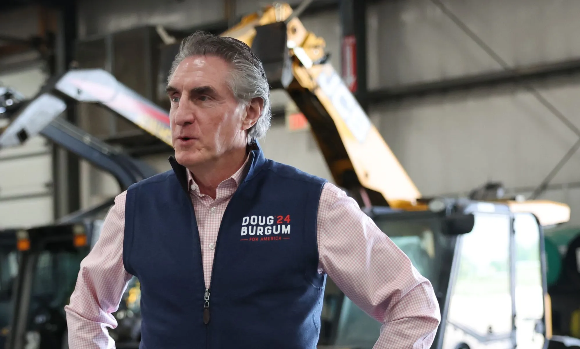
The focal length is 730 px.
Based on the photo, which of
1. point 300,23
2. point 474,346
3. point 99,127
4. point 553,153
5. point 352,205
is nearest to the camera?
point 352,205

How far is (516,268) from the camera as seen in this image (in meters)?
4.62

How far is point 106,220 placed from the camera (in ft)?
6.15

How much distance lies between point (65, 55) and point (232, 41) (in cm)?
1248

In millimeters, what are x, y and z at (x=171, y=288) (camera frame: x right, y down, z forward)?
(-280, 270, 1735)

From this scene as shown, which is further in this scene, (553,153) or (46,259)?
(553,153)

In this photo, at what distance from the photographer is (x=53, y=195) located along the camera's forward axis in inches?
521

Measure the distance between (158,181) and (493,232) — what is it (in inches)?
121

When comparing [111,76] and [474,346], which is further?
[111,76]

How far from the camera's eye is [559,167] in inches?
343

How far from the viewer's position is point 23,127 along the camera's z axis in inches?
217

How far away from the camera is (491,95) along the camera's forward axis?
934 cm

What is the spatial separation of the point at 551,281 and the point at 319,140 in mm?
3685

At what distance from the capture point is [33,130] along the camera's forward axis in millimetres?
5578

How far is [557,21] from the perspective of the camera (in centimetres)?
880

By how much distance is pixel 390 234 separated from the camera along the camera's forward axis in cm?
457

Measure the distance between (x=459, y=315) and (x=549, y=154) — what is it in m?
5.28

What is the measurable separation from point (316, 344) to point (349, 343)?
2.72 m

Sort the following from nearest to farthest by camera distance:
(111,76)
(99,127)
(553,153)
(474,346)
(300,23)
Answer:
(474,346)
(300,23)
(111,76)
(553,153)
(99,127)

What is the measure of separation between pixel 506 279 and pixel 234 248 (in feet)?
10.4

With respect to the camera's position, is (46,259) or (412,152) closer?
(46,259)

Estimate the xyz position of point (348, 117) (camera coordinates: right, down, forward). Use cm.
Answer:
(44, -43, 551)

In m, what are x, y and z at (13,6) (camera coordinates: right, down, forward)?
(-5.35, -3.24, 14.21)
